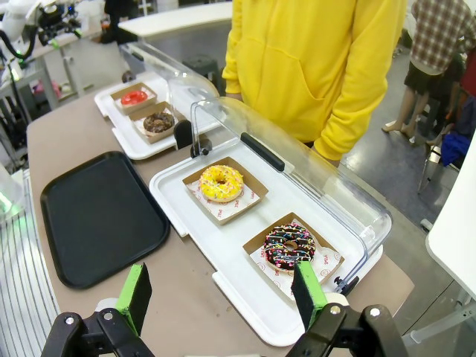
Since the black tray at (105, 221) won't move, the small brown cardboard tray at (224, 212) must go to the left in the image to meet it.
from the camera's view, the donut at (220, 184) is, relative to the black tray at (105, 221), on the right.
